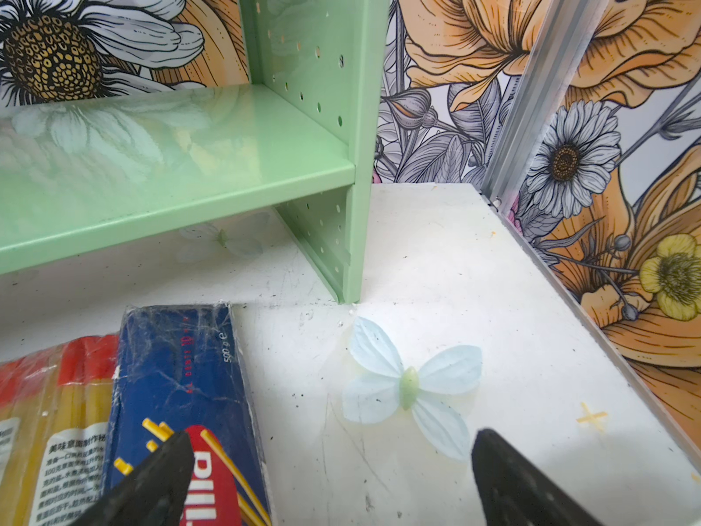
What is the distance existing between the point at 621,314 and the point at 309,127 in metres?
0.338

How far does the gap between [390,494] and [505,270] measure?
231 millimetres

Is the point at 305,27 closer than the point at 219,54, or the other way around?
the point at 305,27

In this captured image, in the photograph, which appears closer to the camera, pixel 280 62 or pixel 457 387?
pixel 457 387

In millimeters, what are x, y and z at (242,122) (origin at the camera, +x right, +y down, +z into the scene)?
(-78, -93, 212)

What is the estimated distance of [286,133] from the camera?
0.199 metres

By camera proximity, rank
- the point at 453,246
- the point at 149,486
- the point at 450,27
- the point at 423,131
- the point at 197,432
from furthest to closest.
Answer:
the point at 423,131 > the point at 450,27 > the point at 453,246 > the point at 197,432 > the point at 149,486

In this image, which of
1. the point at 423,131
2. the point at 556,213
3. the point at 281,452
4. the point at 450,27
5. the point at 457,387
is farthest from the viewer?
the point at 423,131

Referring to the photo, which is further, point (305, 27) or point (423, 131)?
point (423, 131)

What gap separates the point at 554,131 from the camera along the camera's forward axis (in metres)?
0.386

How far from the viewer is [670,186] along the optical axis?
0.268 metres

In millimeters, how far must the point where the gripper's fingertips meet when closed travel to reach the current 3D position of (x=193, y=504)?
75

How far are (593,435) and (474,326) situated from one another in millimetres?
97

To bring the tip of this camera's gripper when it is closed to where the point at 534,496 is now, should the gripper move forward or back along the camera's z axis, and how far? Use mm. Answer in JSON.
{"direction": "back", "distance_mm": 26}

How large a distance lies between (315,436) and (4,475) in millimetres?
156

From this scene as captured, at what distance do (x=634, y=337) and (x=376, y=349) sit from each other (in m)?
0.255

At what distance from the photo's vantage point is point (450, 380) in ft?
0.716

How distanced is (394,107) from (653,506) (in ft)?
1.336

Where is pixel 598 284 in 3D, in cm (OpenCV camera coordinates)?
(26.1, 2.2, 32.7)

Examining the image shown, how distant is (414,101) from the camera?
396 mm

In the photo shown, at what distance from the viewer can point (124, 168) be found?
154 millimetres

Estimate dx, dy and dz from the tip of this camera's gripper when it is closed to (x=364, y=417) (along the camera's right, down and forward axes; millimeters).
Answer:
(16, 42, 102)

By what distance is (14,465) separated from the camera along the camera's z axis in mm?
131

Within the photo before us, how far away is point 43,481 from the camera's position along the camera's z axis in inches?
5.00

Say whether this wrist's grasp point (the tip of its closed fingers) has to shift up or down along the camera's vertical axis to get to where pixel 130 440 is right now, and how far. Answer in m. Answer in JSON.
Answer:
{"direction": "down", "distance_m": 0.023}

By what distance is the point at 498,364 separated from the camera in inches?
9.11

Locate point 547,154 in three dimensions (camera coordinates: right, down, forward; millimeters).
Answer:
(248, -127, 395)
